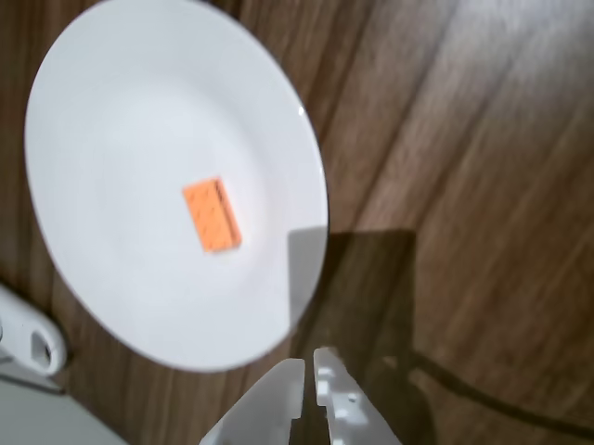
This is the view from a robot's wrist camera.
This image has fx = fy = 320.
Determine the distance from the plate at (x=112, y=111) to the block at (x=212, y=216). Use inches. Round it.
Around 3 in, point to point.

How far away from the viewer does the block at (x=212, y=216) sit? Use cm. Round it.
Approximately 16 cm.

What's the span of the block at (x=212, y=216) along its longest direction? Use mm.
Approximately 37 mm.

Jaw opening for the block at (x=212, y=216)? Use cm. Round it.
roughly 2 cm

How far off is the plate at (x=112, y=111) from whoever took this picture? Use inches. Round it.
Depth: 7 in.

